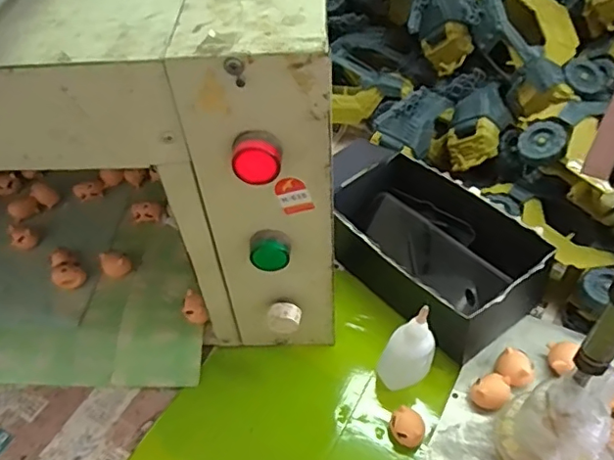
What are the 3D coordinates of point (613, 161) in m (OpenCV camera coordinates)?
(0.127, -0.028, 0.241)

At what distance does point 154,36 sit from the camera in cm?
29.9

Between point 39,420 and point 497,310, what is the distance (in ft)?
1.325

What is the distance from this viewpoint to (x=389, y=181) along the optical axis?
55.3cm

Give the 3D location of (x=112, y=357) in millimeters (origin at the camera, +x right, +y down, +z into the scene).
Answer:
(-176, 115, 478)

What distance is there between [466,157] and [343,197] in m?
0.133

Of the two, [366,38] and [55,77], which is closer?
[55,77]

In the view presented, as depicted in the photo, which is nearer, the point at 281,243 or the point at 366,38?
the point at 281,243

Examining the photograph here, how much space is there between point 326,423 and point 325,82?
0.273 meters

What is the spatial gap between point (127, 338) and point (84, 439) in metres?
0.094

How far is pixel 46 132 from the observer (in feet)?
1.044

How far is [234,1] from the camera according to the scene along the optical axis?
0.315 m

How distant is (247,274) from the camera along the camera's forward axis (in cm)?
40.5

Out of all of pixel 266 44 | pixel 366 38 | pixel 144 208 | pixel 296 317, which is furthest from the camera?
pixel 366 38

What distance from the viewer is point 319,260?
0.396 m

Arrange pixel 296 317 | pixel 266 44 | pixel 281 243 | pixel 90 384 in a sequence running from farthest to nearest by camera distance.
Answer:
pixel 90 384 > pixel 296 317 > pixel 281 243 > pixel 266 44

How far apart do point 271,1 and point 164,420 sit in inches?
12.92

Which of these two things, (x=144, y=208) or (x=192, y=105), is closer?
(x=192, y=105)

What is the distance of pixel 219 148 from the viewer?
1.060 feet

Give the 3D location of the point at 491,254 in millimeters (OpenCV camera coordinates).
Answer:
(157, 23, 481)

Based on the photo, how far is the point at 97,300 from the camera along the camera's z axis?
514 millimetres

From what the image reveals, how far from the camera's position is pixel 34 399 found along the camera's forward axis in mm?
468

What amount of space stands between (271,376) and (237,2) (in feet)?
0.968
